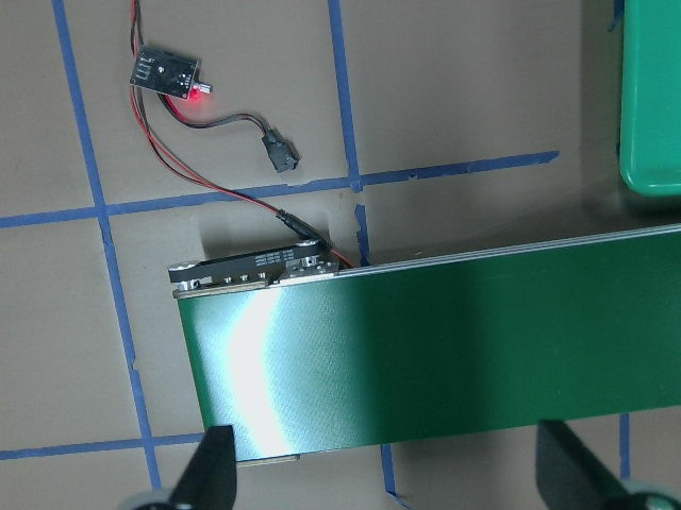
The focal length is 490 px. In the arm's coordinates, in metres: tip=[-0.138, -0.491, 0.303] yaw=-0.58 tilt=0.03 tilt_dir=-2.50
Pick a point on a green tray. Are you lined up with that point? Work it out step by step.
Green tray: at (651, 80)
Where the gripper would land: (364, 287)
Error right in the picture ≈ 0.257 m
Error up in the picture ≈ 0.168 m
Picture right, in the arm's axes = (cos(yaw), sin(yaw)) = (cos(-0.58), sin(-0.58)) = (0.836, -0.548)
Picture up, in the arm's axes = (-sin(yaw), cos(yaw)) = (0.548, 0.836)
Move = error right × picture right + error up × picture up = 0.257 × (0.836, -0.548) + 0.168 × (0.548, 0.836) = (0.307, 0.000) m
Target = tip + move = (-0.138, -0.491) + (0.307, 0.000) = (0.169, -0.491) m
Distance to move = √(0.307² + 0.000²) = 0.307 m
Lined up (within 0.02 m)? 0.307 ≥ 0.02, so no
